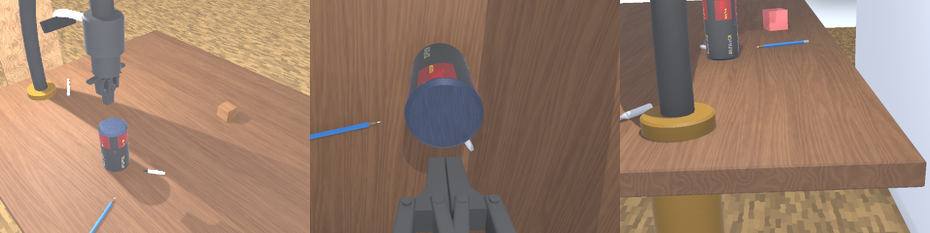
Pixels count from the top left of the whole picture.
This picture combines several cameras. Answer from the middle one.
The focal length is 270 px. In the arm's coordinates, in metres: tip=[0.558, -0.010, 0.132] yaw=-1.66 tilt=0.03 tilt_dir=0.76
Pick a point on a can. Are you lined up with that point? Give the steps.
Can: at (442, 98)
Going straight down, the gripper lands at: (440, 114)
Error right in the image ≈ 0.001 m
Error up in the image ≈ 0.014 m
Image right, in the arm's axes = (cos(yaw), sin(yaw)) = (cos(-1.66), sin(-1.66)) = (-0.089, -0.996)
Image up, in the arm's axes = (-sin(yaw), cos(yaw)) = (0.996, -0.089)
Move = error right * image right + error up * image up = 0.001 * (-0.089, -0.996) + 0.014 * (0.996, -0.089) = (0.014, -0.002) m
New position = tip + move = (0.558, -0.010) + (0.014, -0.002) = (0.572, -0.012) m
Length of the move = sqrt(0.014^2 + (-0.002)^2) = 0.014 m
Lined up (within 0.02 m)? 0.014 < 0.02, so yes
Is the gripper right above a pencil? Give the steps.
Pencil: at (333, 131)
Going straight down, the gripper lands at: (440, 114)
Error right in the image ≈ -0.140 m
Error up in the image ≈ -0.087 m
Image right, in the arm's axes = (cos(yaw), sin(yaw)) = (cos(-1.66), sin(-1.66)) = (-0.089, -0.996)
Image up, in the arm's axes = (-sin(yaw), cos(yaw)) = (0.996, -0.089)
Move = error right * image right + error up * image up = -0.140 * (-0.089, -0.996) + (-0.087) * (0.996, -0.089) = (-0.074, 0.147) m
New position = tip + move = (0.558, -0.010) + (-0.074, 0.147) = (0.484, 0.137) m
Length of the move = sqrt((-0.074)^2 + 0.147^2) = 0.165 m
Lined up (within 0.02 m)? 0.165 >= 0.02, so no
